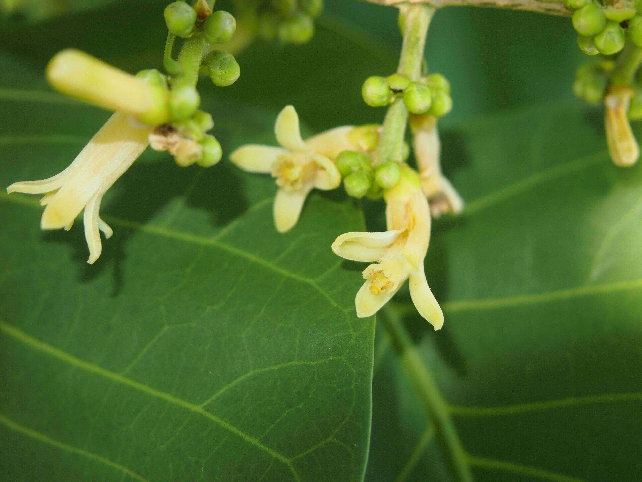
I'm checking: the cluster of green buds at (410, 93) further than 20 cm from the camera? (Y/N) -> N
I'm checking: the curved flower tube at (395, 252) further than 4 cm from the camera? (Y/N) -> Y
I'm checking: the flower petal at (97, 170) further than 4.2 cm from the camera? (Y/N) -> Y
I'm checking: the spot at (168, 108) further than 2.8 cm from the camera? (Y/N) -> Y
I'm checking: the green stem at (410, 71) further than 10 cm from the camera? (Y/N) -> N
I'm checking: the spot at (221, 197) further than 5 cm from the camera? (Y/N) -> Y
